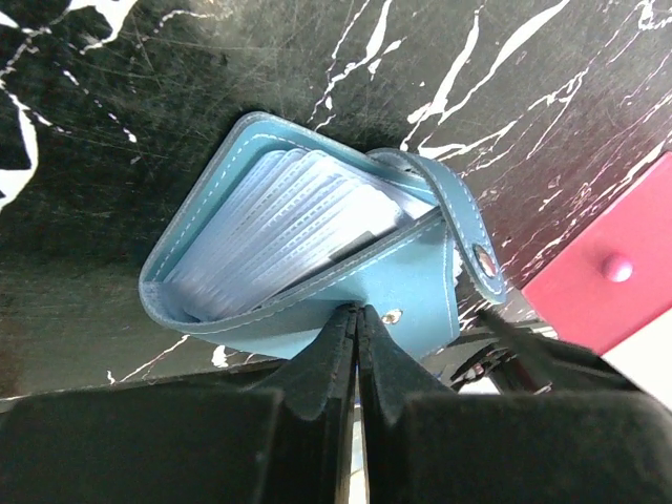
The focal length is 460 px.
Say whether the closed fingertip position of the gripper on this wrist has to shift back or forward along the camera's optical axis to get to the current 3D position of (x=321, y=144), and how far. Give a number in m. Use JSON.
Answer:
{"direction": "back", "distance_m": 0.032}

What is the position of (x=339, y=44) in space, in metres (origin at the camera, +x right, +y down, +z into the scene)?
(0.001, -0.046, 0.100)

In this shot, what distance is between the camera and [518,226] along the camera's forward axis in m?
0.245

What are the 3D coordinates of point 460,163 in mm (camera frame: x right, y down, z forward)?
(46, -32, 164)

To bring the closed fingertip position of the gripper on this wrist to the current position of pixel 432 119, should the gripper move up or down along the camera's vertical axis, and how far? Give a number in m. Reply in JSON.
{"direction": "up", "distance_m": 0.059}

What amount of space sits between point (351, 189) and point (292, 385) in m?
0.058

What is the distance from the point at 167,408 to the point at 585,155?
233mm

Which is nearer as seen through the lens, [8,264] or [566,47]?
[8,264]

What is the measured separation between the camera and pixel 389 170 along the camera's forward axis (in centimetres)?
13.1

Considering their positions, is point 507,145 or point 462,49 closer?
point 462,49

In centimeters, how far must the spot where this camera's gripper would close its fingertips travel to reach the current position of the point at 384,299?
1.1

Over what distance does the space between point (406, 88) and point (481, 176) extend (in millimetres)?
73

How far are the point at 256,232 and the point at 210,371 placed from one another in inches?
3.94

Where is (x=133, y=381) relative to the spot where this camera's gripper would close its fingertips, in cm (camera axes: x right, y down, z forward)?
(-8.2, 3.0, 2.5)

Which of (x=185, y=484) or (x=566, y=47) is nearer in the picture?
(x=185, y=484)

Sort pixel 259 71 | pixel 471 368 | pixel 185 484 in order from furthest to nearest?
pixel 471 368 > pixel 259 71 > pixel 185 484

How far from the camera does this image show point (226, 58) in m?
0.090

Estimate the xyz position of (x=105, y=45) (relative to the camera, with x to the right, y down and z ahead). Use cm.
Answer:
(-3.9, -3.5, 7.8)

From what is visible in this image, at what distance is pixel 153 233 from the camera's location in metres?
0.118

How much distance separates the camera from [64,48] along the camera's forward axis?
7.6 cm

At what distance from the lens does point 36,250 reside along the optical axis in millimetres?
105

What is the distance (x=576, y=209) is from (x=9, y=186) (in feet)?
0.929

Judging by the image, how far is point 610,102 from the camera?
183 millimetres

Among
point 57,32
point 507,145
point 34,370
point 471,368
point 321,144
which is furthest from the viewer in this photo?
point 471,368

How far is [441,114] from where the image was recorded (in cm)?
13.6

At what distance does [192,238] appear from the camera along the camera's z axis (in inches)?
4.92

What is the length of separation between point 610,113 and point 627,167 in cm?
8.6
